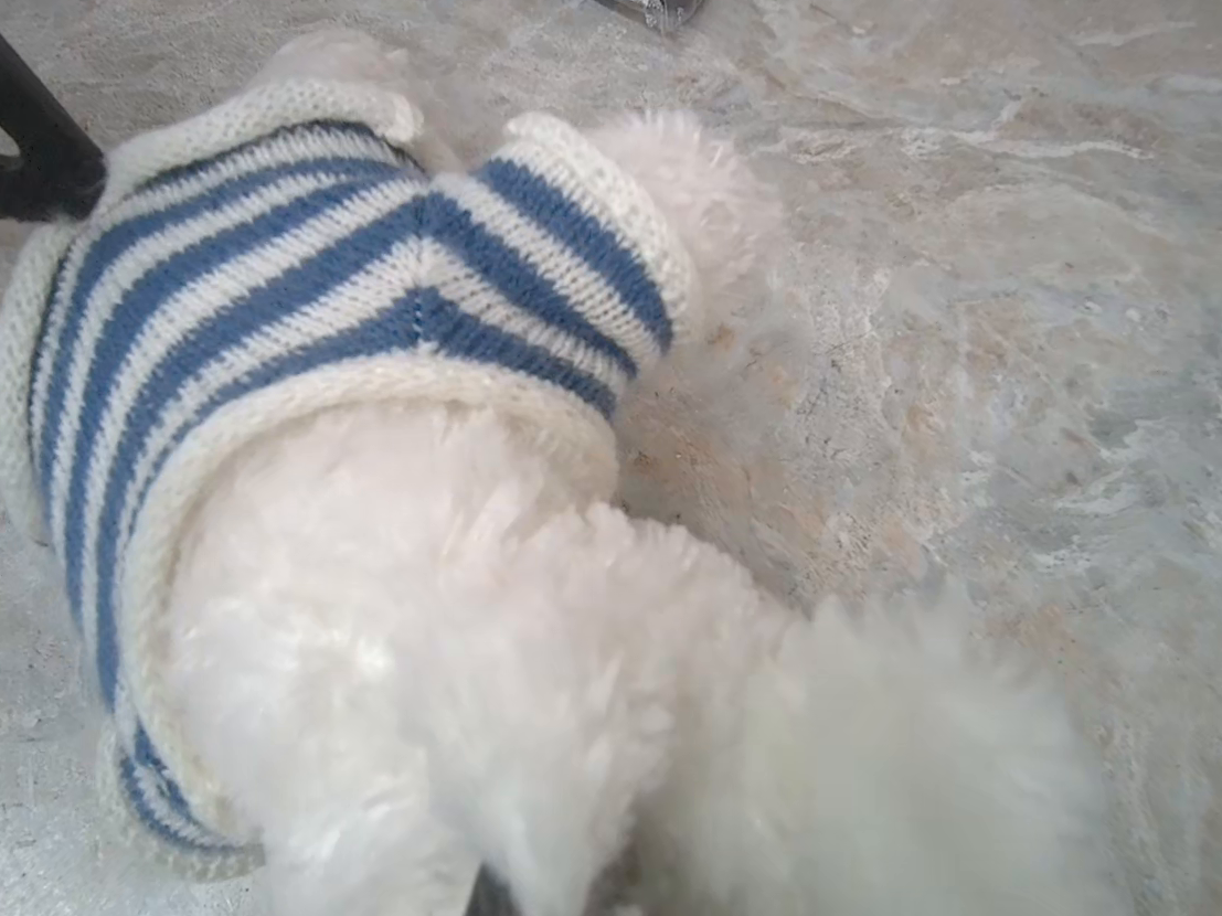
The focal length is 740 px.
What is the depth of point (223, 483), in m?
0.116
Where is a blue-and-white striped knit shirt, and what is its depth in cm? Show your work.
Position in the image: (279, 279)
Edges: (70, 608), (558, 121)
Size in pixels = sqrt((558 - 70)^2 + (608 - 121)^2) = 689 px
Actual size ≈ 12.4 cm
Depth = focal length * actual size / size in pixels = 740 * 12.4 / 689 = 13.3 cm
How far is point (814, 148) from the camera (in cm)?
34.8
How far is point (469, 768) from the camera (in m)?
0.087
